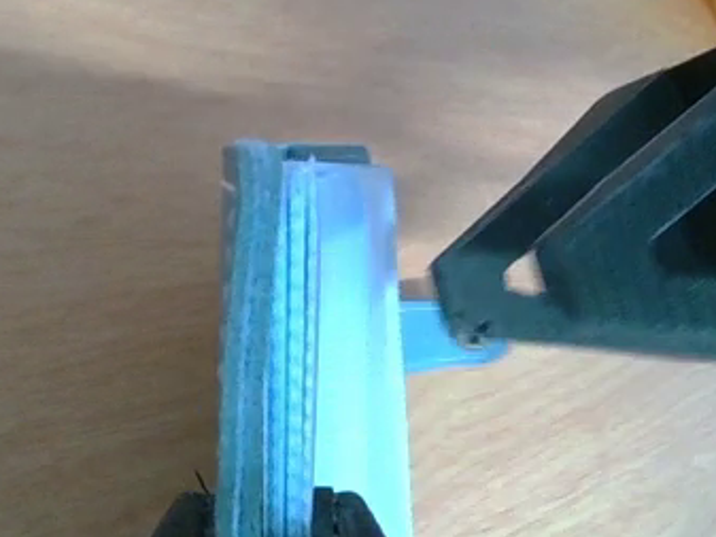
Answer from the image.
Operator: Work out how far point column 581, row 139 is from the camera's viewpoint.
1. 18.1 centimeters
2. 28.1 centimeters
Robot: 1. 18.1 centimeters
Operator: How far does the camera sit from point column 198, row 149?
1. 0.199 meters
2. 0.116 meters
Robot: 1. 0.199 meters
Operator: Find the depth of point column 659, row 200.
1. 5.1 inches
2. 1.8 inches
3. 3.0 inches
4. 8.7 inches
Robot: 1. 5.1 inches
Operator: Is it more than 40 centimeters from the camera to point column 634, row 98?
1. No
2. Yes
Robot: 1. No
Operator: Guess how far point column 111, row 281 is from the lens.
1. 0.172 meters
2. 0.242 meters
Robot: 1. 0.172 meters
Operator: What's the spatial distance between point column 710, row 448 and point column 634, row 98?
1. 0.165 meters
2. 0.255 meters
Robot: 2. 0.255 meters
